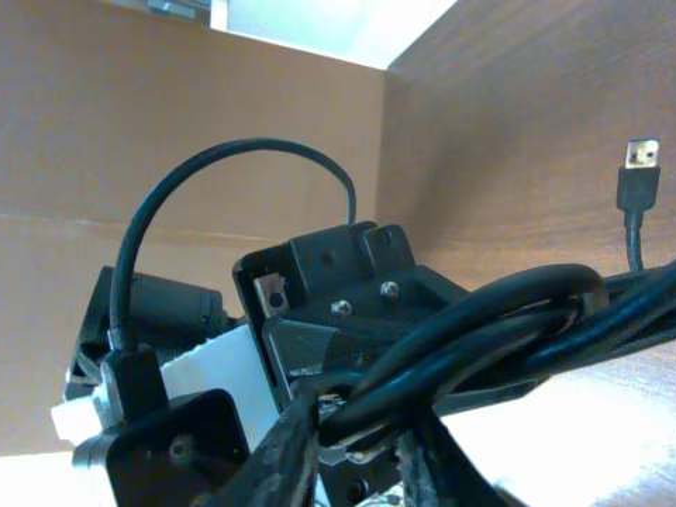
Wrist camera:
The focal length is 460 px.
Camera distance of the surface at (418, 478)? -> about 7.2 cm
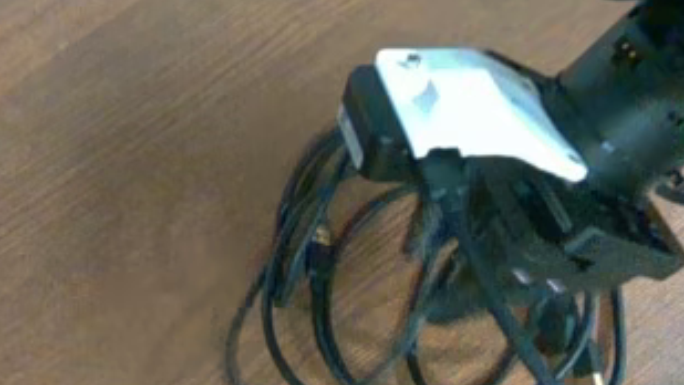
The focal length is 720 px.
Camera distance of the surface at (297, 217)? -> about 42.9 cm
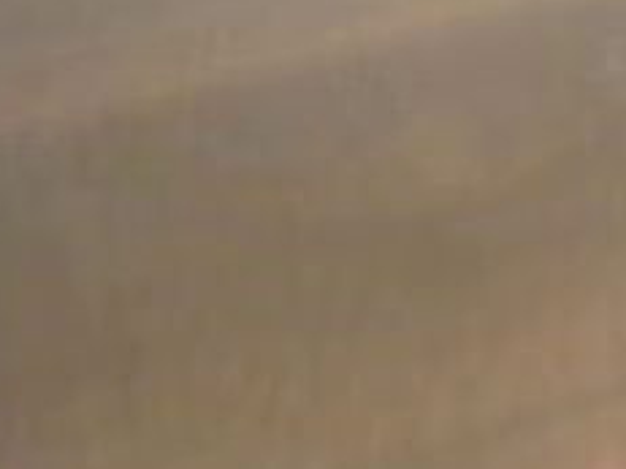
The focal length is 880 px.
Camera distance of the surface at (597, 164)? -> about 43.8 cm
